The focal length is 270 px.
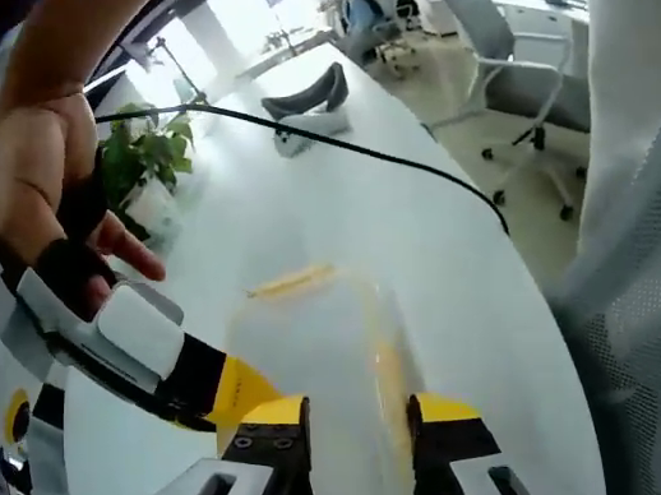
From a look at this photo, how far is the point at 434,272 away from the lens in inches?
8.35

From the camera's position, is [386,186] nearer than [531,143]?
Yes

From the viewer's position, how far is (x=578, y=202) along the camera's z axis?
0.845m

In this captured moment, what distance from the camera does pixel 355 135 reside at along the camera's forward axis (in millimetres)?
394

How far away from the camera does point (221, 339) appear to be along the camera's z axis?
26.9 cm

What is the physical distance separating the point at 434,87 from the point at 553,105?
5.240 ft

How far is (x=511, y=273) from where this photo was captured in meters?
0.180

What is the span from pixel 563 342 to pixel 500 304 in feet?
0.197

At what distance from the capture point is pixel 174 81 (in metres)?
1.425

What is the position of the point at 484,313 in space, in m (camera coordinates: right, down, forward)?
(0.113, 0.047, 0.174)

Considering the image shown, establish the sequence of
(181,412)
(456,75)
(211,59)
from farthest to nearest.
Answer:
(211,59) > (456,75) > (181,412)

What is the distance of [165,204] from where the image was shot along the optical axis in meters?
0.464

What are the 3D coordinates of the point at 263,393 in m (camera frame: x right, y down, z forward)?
(-0.028, 0.057, 0.094)

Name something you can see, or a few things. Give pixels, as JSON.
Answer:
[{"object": "clear container", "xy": [324, 385]}]

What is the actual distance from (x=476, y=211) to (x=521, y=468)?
0.222 meters

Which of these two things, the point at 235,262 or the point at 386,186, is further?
the point at 235,262

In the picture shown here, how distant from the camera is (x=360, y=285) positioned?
23.6cm

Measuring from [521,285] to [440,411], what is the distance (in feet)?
0.474
